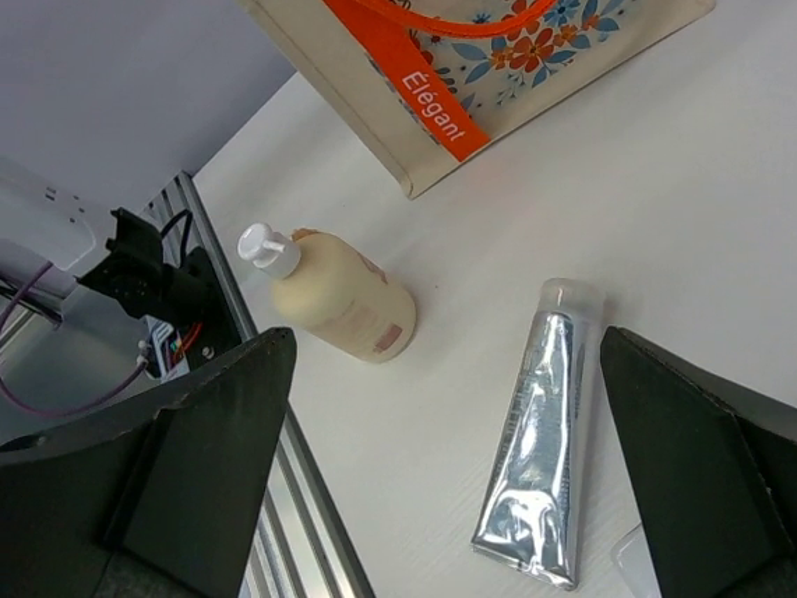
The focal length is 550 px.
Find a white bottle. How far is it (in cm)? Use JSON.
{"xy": [330, 291], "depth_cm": 41.0}
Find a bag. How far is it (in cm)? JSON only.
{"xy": [383, 63], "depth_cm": 45.2}
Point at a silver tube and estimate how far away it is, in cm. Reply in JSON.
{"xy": [525, 531], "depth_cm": 35.9}
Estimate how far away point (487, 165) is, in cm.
54.6
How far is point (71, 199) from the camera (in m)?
0.519
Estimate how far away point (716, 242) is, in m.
0.399
